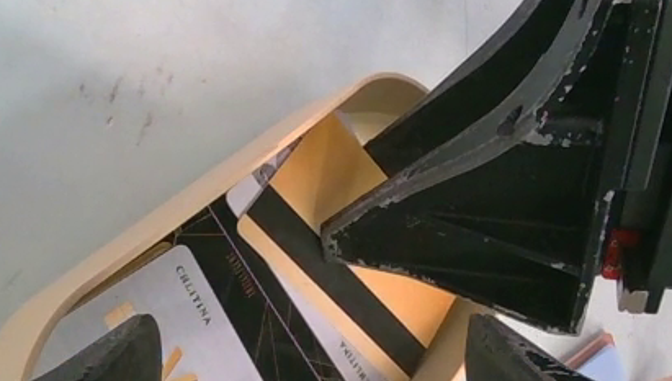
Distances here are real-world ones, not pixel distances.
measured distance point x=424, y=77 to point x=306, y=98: 8 cm.
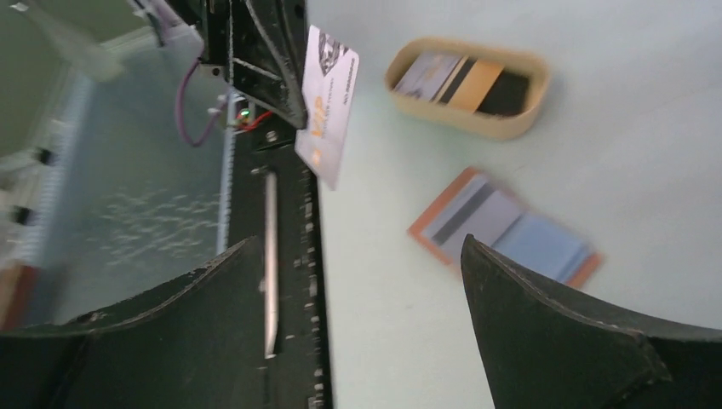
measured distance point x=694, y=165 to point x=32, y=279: 85 cm.
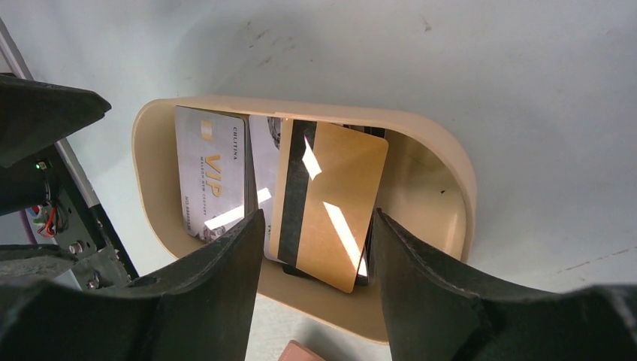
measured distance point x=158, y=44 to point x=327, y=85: 13 cm.
